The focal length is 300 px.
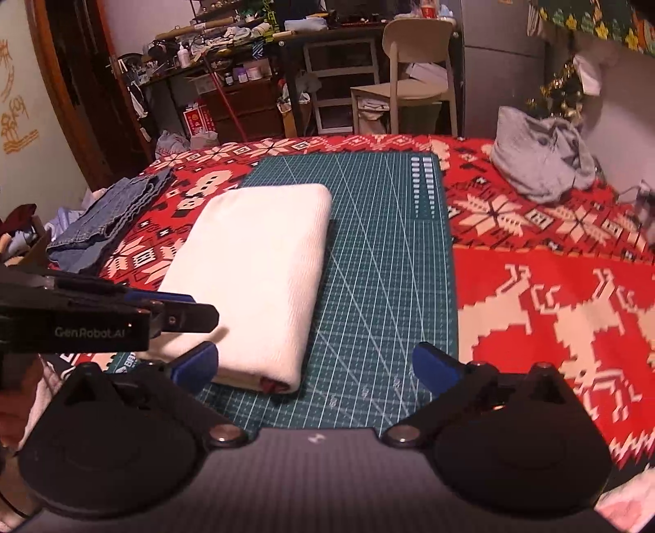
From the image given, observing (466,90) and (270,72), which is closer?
(466,90)

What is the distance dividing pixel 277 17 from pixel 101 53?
137.1cm

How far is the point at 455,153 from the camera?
425 mm

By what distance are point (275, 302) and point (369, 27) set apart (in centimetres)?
168.7

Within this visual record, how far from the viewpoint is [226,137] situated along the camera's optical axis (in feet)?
6.095

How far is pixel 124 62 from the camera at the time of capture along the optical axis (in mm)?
1486

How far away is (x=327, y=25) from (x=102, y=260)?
1.581m

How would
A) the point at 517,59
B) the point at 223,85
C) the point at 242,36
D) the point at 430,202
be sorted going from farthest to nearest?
the point at 223,85, the point at 242,36, the point at 517,59, the point at 430,202

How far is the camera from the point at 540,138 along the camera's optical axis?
0.343 meters

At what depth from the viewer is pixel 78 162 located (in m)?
1.378

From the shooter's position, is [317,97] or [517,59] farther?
[317,97]

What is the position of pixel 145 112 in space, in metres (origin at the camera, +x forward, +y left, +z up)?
(1.714, 1.199, 1.123)

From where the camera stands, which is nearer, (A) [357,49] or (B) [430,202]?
(B) [430,202]

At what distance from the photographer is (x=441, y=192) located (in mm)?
347

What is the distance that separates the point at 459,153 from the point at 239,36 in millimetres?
1712

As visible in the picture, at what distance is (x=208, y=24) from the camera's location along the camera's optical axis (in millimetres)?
1465

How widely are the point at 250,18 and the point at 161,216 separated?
1.879 metres

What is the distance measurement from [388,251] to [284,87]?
1.779m

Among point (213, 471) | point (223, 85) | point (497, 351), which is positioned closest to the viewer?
point (213, 471)

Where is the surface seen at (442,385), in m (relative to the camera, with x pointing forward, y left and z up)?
(0.099, -0.047, -0.042)

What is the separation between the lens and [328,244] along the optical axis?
31.2cm

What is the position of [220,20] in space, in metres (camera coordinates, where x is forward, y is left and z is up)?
(1.459, 0.635, 1.683)

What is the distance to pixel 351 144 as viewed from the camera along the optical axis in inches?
20.03
